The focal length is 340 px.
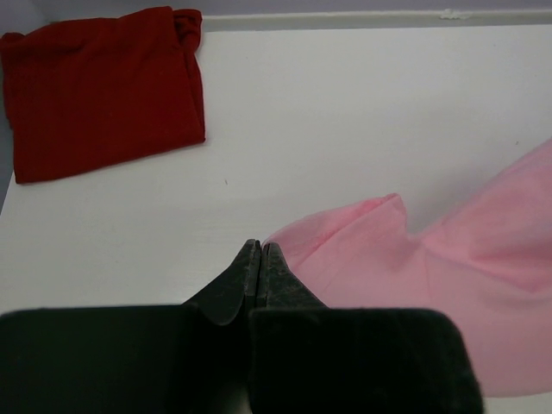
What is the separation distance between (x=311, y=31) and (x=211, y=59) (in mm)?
150

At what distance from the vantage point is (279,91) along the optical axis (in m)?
0.454

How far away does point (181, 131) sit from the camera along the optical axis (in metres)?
0.417

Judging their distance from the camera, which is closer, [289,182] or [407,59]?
[289,182]

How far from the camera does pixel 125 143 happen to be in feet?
1.364

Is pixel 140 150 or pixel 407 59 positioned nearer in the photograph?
pixel 140 150

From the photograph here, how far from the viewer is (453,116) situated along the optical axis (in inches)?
16.96

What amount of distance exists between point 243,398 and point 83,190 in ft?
1.375

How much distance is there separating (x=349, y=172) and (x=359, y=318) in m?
0.389

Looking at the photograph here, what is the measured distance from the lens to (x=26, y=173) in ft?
1.356

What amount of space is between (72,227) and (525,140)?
1.855 ft

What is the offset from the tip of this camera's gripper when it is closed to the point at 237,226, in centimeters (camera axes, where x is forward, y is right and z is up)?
(24.3, -4.2, -0.1)

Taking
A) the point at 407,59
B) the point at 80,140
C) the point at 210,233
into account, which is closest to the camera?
the point at 210,233

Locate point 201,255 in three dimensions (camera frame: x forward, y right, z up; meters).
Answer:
(0.383, -0.087, -0.050)

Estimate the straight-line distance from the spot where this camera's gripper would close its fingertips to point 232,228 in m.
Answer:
0.247

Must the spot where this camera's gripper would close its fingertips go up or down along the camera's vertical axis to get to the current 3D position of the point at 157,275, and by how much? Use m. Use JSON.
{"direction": "down", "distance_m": 0.055}

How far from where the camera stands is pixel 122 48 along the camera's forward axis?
0.438 metres

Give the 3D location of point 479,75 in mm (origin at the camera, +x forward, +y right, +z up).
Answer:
(450, 272, 184)

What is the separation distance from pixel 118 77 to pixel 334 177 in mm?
308

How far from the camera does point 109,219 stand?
1.318 ft

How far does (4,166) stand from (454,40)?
63.3 centimetres

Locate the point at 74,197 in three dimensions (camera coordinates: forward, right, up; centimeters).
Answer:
(41.3, -25.1, 1.8)

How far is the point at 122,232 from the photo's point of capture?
1.298 ft

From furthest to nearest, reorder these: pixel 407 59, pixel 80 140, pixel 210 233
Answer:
pixel 407 59
pixel 80 140
pixel 210 233

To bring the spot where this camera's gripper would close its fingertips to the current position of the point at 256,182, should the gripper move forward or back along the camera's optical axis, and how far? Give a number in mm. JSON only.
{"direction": "forward", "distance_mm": 261}

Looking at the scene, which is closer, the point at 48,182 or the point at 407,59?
the point at 48,182

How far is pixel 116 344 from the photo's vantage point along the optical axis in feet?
0.105
